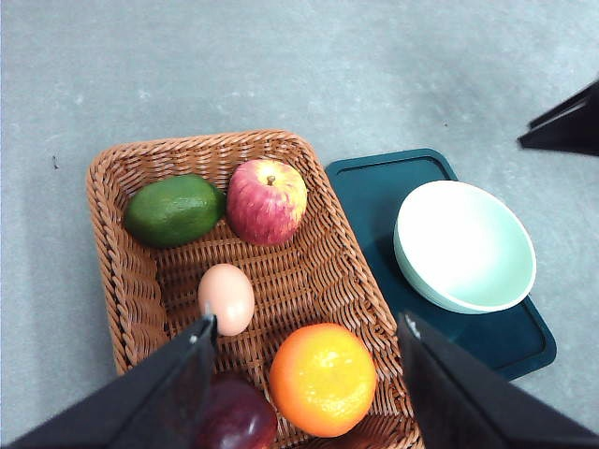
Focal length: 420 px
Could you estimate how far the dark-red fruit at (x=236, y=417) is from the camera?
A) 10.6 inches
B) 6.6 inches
A) 10.6 inches
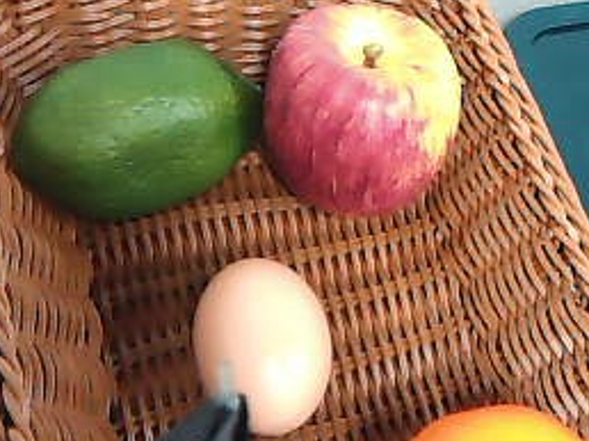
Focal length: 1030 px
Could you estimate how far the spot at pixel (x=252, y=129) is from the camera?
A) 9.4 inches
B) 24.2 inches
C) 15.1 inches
C) 15.1 inches
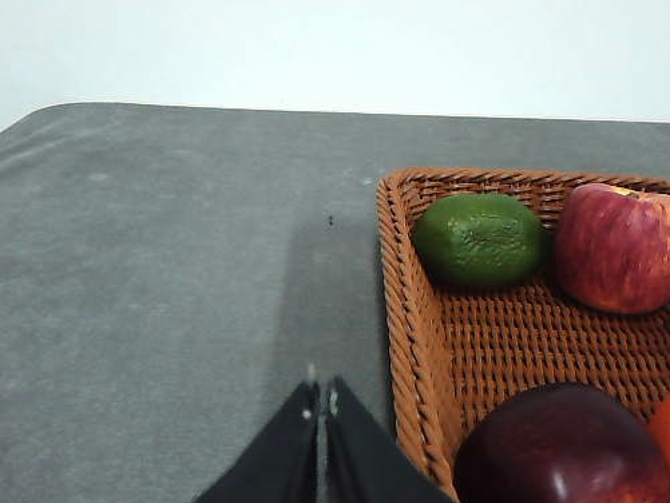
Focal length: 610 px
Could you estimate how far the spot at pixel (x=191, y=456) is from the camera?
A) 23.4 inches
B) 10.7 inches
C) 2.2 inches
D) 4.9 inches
B) 10.7 inches
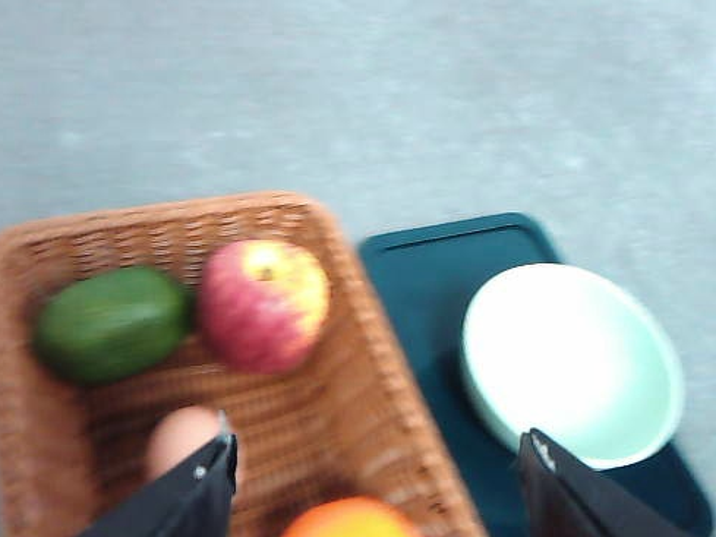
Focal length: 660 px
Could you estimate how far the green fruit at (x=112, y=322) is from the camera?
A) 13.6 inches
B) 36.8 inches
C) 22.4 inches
A) 13.6 inches
